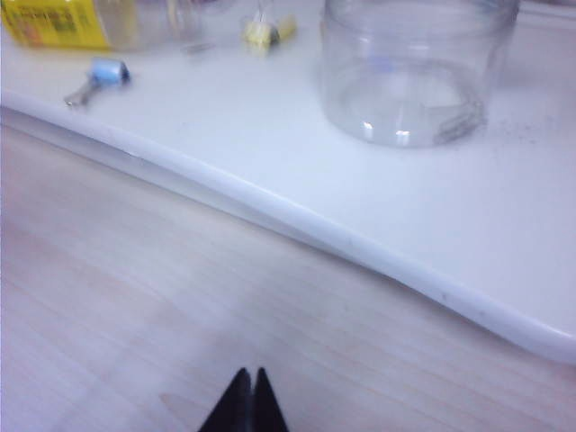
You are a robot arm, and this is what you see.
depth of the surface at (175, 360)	0.201 meters.
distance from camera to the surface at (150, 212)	0.275 meters.
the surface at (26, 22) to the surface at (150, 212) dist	0.185 meters.
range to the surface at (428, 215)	0.189 meters.
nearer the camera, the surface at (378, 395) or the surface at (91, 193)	The surface at (378, 395).
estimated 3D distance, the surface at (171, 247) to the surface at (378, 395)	0.146 meters.
